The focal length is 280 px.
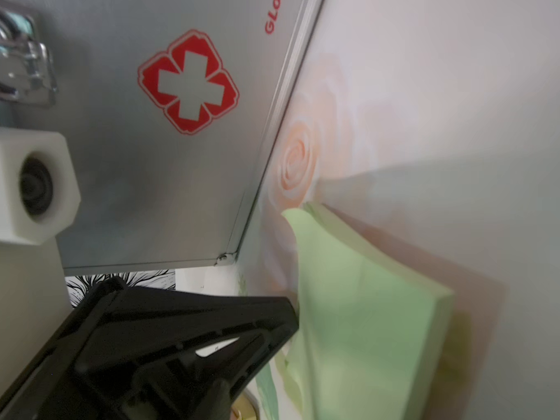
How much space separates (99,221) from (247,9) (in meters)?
0.12

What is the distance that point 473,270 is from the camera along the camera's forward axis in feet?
0.22

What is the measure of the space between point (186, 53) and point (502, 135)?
11.2 centimetres

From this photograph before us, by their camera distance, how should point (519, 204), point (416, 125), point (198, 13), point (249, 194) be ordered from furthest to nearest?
point (249, 194)
point (198, 13)
point (416, 125)
point (519, 204)

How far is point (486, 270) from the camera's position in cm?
6.4

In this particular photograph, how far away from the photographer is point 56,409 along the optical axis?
0.279 feet

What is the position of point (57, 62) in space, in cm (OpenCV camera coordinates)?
(-7.8, -4.8, 10.5)

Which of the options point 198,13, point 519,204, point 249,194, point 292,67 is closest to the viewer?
point 519,204

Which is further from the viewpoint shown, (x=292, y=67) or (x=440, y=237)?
(x=292, y=67)

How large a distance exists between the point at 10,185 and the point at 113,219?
0.08 metres

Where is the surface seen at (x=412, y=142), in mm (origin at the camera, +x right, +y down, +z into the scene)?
(40, -19, 83)

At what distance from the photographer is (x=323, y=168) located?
125 mm

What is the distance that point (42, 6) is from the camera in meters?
0.10

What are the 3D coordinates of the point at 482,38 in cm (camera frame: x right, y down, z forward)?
(4.9, -3.8, 6.7)

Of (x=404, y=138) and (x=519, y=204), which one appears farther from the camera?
(x=404, y=138)

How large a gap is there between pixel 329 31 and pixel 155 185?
4.35 inches

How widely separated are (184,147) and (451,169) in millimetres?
119

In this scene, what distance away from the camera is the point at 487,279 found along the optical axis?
63mm

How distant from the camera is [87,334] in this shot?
0.348 feet

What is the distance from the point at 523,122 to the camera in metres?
0.06

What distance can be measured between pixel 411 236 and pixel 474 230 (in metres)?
0.02

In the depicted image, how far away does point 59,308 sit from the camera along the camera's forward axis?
0.12 metres
